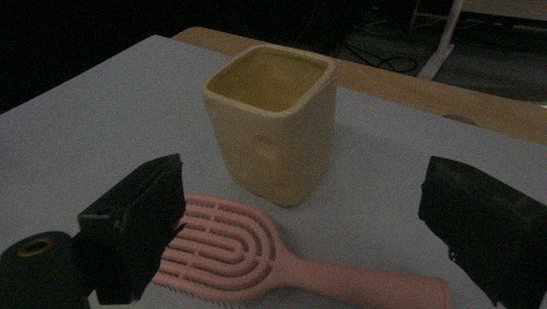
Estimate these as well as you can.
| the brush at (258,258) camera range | 197 millimetres |
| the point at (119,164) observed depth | 316 millimetres |
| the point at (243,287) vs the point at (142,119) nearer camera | the point at (243,287) |
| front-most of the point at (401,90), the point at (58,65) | the point at (401,90) |
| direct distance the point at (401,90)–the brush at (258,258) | 309 millimetres |
